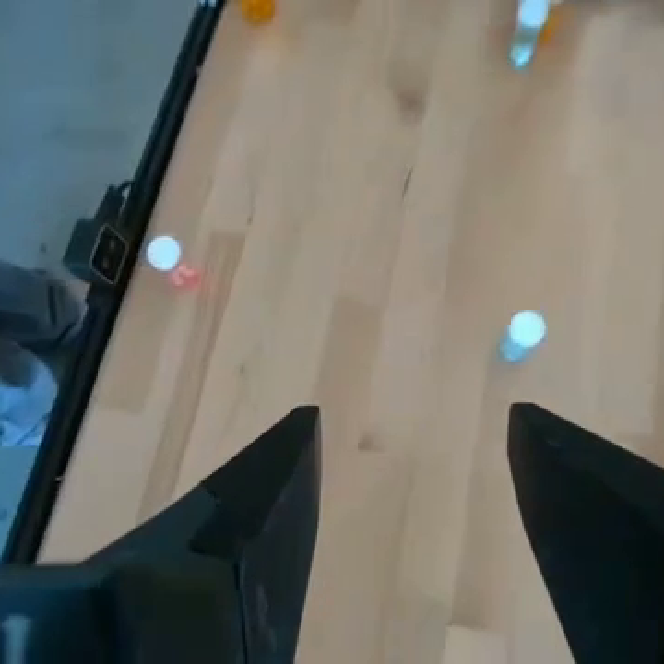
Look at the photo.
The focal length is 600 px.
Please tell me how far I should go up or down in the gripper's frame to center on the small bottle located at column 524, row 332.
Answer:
down by 4.2 in
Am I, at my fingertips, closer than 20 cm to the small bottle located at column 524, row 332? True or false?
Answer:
false
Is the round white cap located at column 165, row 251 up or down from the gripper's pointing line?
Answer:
down
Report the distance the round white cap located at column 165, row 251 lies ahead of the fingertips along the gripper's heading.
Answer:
15.2 in
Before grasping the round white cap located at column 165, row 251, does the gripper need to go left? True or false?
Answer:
true
